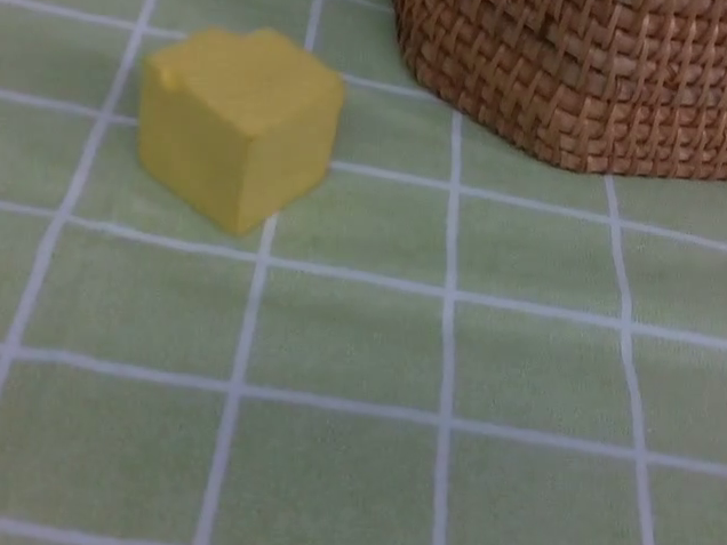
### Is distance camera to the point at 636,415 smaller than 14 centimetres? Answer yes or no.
no

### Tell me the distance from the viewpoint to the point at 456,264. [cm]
about 26.2 centimetres

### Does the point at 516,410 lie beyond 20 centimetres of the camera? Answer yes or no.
yes

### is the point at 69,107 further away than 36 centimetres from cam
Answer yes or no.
no

